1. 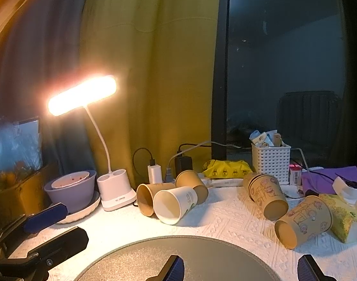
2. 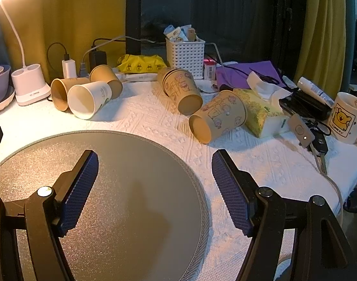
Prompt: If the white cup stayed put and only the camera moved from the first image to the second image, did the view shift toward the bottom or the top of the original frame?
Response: The bottom.

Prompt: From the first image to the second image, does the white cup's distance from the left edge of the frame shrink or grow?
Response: Shrink.

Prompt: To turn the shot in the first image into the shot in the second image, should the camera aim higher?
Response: No.

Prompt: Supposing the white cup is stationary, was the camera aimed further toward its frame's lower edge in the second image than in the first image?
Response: Yes.

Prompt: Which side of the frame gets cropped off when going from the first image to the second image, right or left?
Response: Left.

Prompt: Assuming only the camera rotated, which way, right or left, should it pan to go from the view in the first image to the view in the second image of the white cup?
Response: Right.

